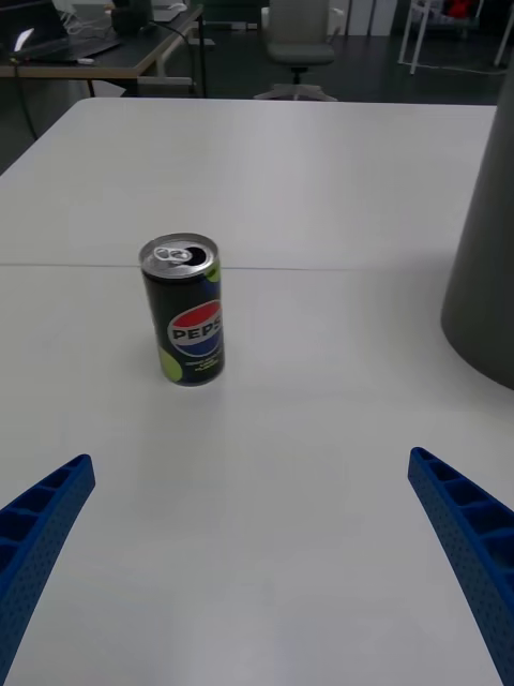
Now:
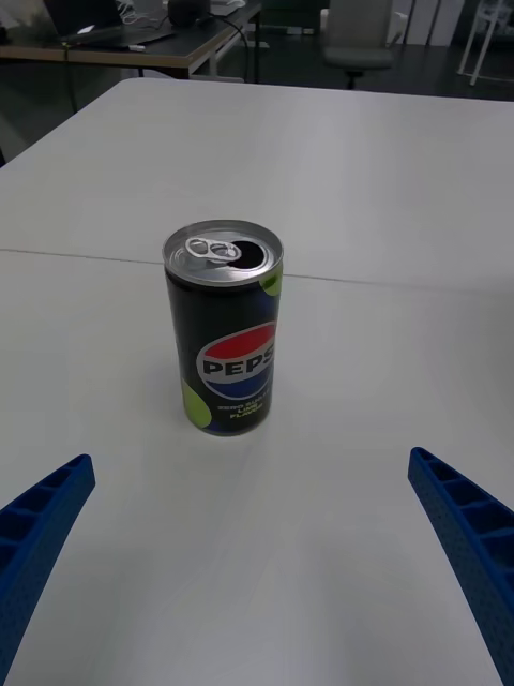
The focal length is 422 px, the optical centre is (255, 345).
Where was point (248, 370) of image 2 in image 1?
[204, 334]
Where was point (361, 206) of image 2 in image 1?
[293, 207]
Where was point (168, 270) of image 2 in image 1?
[144, 270]
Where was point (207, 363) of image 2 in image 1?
[175, 331]
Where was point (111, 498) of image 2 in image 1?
[117, 432]
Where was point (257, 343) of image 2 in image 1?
[208, 315]
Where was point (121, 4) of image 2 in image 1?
[64, 14]
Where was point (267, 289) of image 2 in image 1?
[210, 278]
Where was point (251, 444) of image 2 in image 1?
[212, 389]
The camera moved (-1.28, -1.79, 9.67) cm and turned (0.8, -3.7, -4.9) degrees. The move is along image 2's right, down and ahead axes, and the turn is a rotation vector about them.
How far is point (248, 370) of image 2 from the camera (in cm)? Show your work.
In image 1: (204, 334)
Lens distortion: small
Without the rotation = (204, 334) rotated by (-0.8, 3.7, 4.9) degrees = (232, 337)
Disparity in y = 337 − 370 = -33 px
Pixels from centre = 337 − 345 = -8 px
Depth = (focal length × move down − pixels from centre × move ahead) ÷ disparity = (422 × (-1.79) − (-8) × 9.67) ÷ (-33) = (-755.38 − (-77.36)) ÷ (-33) = -678.02 ÷ (-33) = 20.5 cm
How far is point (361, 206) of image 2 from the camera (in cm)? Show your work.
In image 1: (293, 207)
Lens distortion: small
Without the rotation = (293, 207) rotated by (-0.8, 3.7, 4.9) degrees = (332, 217)
Disparity in x = 332 − 361 = -29 px
Pixels from centre = 332 − 255 = 77 px
Depth = (focal length × move right − pixels from centre × move ahead) ÷ disparity = (422 × (-1.28) − 77 × 9.67) ÷ (-29) = (-540.16 − 744.59) ÷ (-29) = -1284.75 ÷ (-29) = 44.3 cm
